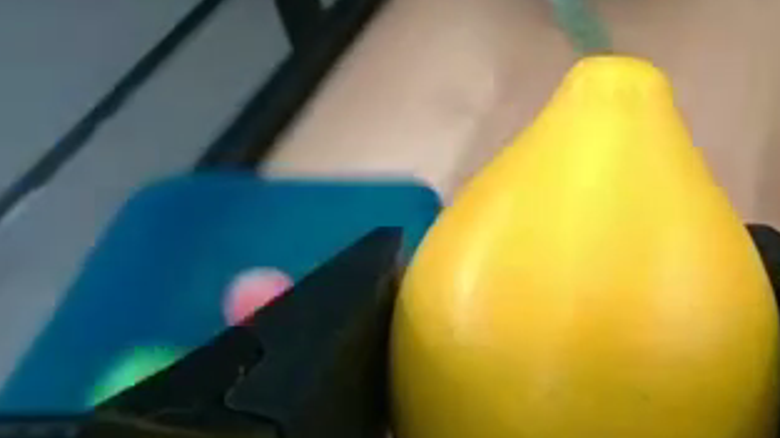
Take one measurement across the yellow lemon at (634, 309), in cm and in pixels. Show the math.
True span ≈ 4.0 cm
Opposite edges: (394, 309), (776, 309)
Span in pixels = 776 − 394 = 382 px
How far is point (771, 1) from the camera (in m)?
0.468
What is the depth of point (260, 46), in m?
2.093
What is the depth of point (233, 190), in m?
0.310
